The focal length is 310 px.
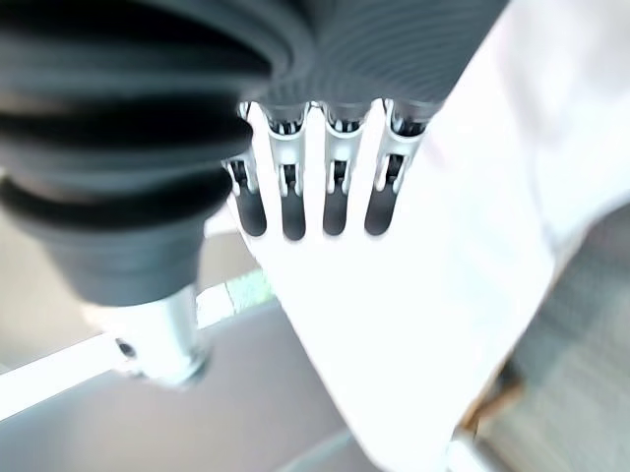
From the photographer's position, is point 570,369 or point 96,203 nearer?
point 96,203

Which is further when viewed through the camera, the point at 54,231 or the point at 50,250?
the point at 50,250

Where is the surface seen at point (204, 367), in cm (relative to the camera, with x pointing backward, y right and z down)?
(-22.5, -7.0, 8.4)

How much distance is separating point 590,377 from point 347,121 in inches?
40.94

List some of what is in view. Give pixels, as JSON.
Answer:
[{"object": "white duvet", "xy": [472, 247]}]

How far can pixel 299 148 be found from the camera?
0.127 metres

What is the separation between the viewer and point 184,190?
0.076 m

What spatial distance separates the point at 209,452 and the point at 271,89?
1.495 meters

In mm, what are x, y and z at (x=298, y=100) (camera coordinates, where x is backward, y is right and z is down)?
(-80, 0, -39)

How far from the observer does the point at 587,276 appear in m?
0.705

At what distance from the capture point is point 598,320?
0.715 metres

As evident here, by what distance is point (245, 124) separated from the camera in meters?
0.069

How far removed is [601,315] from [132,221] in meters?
0.978

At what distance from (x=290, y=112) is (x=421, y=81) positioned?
46mm

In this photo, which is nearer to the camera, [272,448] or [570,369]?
[570,369]

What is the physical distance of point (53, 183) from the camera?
0.064m

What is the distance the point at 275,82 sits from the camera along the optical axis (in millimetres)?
70

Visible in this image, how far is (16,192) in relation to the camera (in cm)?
6.8
